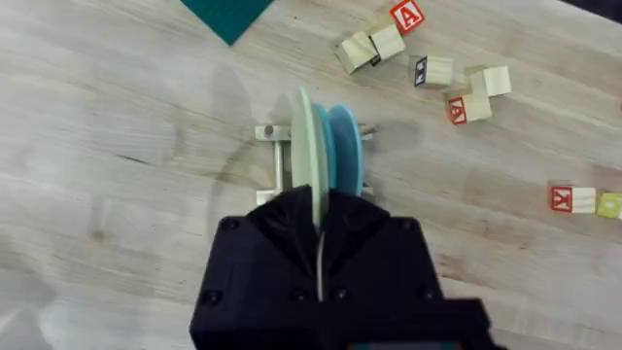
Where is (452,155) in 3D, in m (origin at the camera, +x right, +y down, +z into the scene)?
(0.161, -0.017, 0.417)

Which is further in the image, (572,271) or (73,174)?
(572,271)

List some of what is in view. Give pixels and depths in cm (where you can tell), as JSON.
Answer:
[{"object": "cream-yellow plate", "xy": [306, 146]}, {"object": "dish rack", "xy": [274, 131], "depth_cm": 37.8}, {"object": "turquoise plate", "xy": [342, 146]}]

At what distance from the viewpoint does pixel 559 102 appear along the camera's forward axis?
43.6 cm

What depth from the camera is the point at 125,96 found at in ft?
1.194

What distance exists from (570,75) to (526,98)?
0.219ft

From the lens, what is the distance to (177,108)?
0.371m

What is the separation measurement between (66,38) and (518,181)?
0.522 meters

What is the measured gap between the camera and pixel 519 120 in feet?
1.407

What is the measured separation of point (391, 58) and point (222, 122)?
0.663 ft

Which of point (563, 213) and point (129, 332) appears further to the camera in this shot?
point (563, 213)

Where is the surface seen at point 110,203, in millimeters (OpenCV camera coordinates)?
(-210, 35, 364)

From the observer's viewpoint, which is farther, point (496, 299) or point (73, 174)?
point (496, 299)

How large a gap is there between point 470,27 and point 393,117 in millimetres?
143

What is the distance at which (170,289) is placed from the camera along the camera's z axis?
374mm

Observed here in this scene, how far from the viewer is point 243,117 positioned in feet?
1.252

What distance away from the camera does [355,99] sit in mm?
399

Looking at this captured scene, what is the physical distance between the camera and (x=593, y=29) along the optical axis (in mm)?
441
